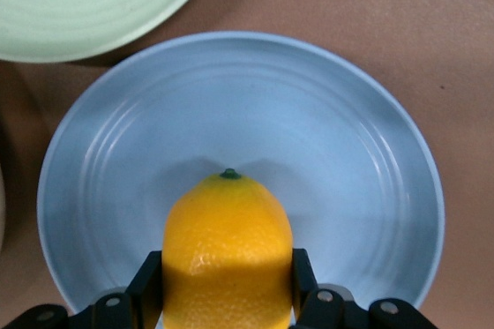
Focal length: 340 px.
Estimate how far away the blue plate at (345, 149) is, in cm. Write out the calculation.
True size ≈ 18.2 cm
Edge pixels: (41, 173), (437, 168)
Size in pixels = √((437 − 41)² + (173 − 168)²) = 396 px
Distance = focal length × true size ÷ size in pixels = 340 × 18.2 ÷ 396 = 15.6 cm
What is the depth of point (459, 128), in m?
0.171
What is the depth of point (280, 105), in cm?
16.2
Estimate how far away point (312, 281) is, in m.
0.127
